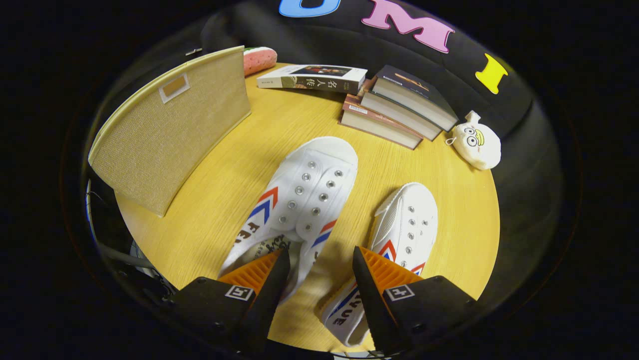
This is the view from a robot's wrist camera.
> What distance separates the single book @ 311,78 from the camera? (in inches) Reply in plain English.
The depth is 11.4 inches.
> Estimate, in the real 3D scene, the distance from the round wooden table @ 214,205 to the larger-looking shoe @ 305,195. (in inches) Reply in plain English.
The distance is about 5.4 inches.
> In terms of distance from the camera, does the larger-looking shoe @ 305,195 exceed the round wooden table @ 214,205? Reply YES or NO.
NO
> What's the depth to pixel 199,213? (in inches) Reply in plain English.
7.0 inches from the camera.
> Please report the distance between the lens and pixel 382,134. (in inches) Reply in plain English.
It's 11.6 inches away.
> How far does pixel 233,177 lie from the point of view of this shot? (in inches) Reply in plain English.
Approximately 8.4 inches.
> Of pixel 286,77 and pixel 391,107, which one is farther from the camera? Reply in plain English.
Pixel 286,77 is deeper.
> Distance from pixel 377,117 to the single book @ 311,78? (in inches) Reply in plain English.
It comes to 7.2 inches.
